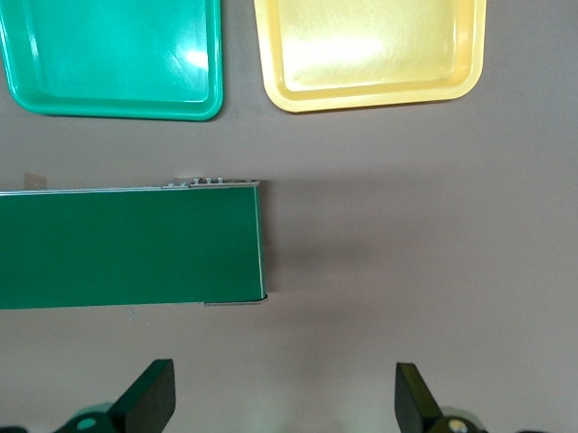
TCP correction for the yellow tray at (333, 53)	right by 3.9 cm, up by 24.7 cm
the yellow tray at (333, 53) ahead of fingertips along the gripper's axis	33.0 cm
